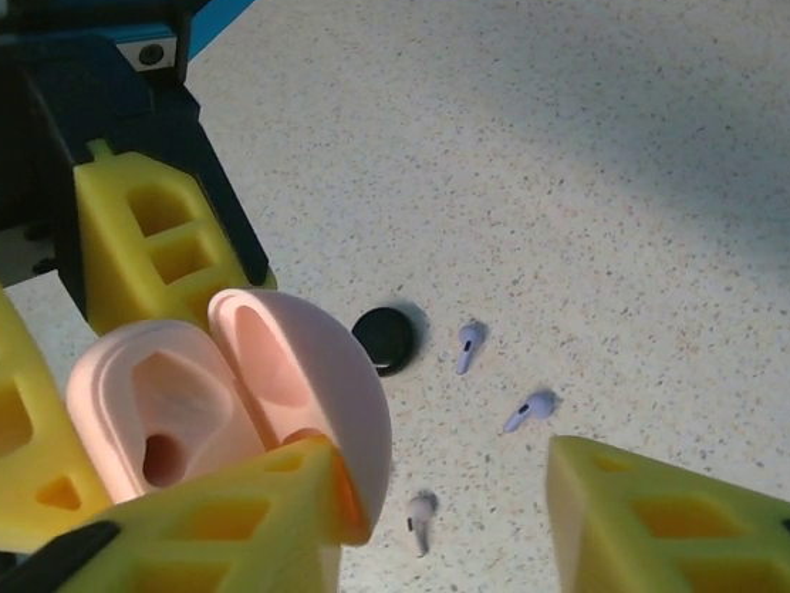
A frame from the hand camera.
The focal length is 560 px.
From the middle of the image, which direction, right or left, should a sideways sweep go so that it reaches the border having never met the pink case @ x=171, y=401?
Right
If the centre marker had to be moved to sit on the pink case @ x=171, y=401, should the marker go right or left?
Left
